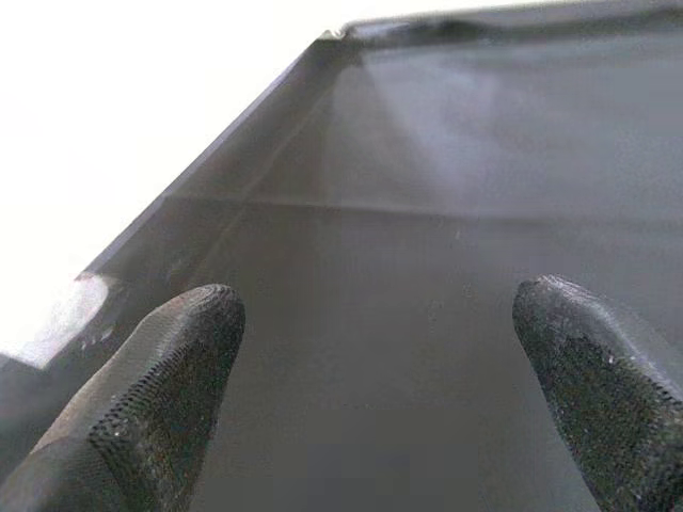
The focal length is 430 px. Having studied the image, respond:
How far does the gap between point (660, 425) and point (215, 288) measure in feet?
0.266

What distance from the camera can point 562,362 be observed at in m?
0.078

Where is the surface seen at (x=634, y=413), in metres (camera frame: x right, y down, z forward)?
(0.043, 0.024, 0.063)

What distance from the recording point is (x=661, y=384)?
0.200ft

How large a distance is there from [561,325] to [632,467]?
0.024 m

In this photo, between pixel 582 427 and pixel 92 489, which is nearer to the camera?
pixel 92 489

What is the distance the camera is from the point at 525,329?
0.093m

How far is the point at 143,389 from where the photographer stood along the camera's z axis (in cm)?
6.2

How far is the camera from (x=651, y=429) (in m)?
0.061

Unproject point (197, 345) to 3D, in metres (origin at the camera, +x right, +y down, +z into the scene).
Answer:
(-0.026, 0.016, 0.076)

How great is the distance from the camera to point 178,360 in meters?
0.069

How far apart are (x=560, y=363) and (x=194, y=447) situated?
6.6 centimetres

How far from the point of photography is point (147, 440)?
0.060 meters

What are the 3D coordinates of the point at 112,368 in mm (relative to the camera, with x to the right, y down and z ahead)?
(-35, 18, 66)

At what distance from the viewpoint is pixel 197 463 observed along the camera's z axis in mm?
75

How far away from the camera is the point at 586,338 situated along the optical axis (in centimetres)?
7.2

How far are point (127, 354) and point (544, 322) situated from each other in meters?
0.076

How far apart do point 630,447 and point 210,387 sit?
0.068m
